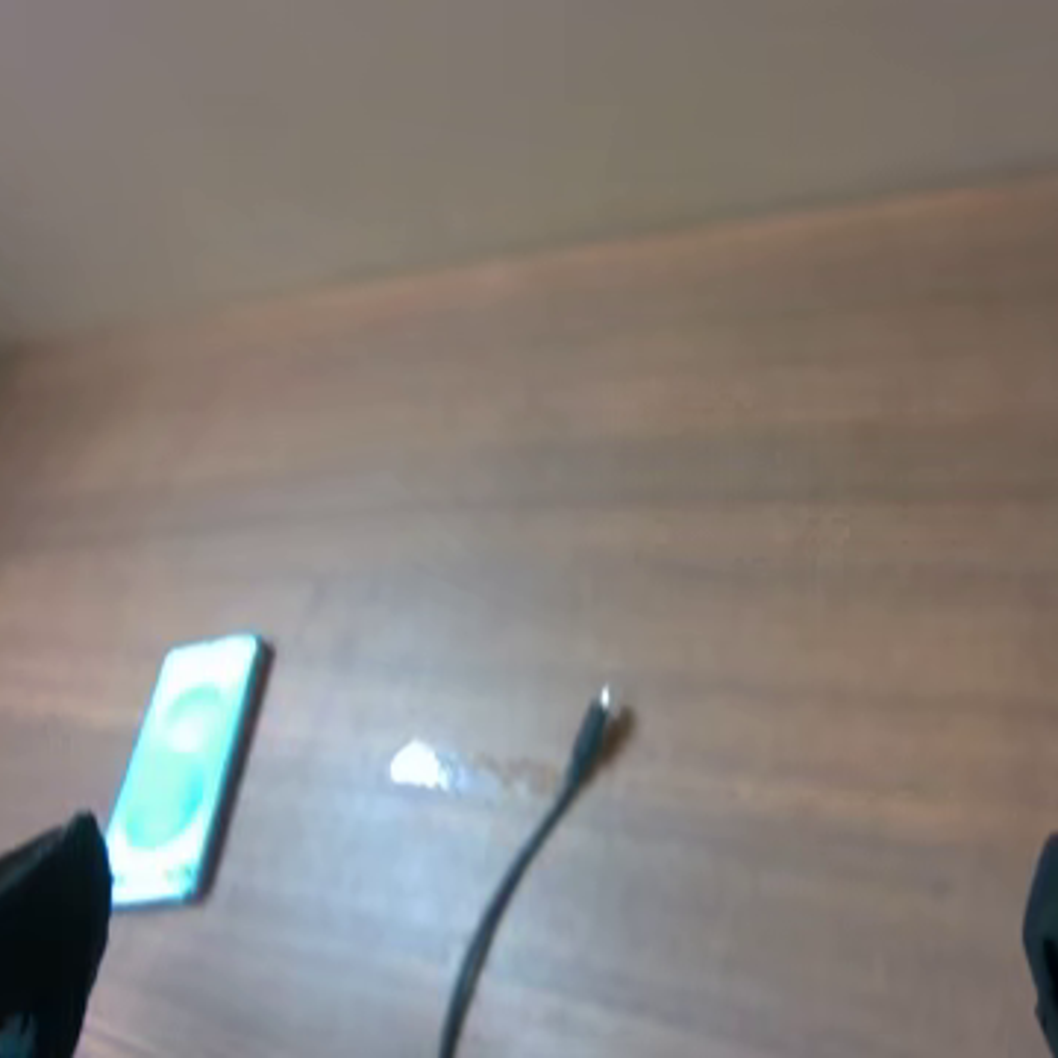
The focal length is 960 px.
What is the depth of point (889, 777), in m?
0.359
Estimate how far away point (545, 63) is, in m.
0.561
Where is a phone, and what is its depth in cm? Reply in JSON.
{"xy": [163, 836], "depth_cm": 46.5}
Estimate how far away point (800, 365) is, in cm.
50.8
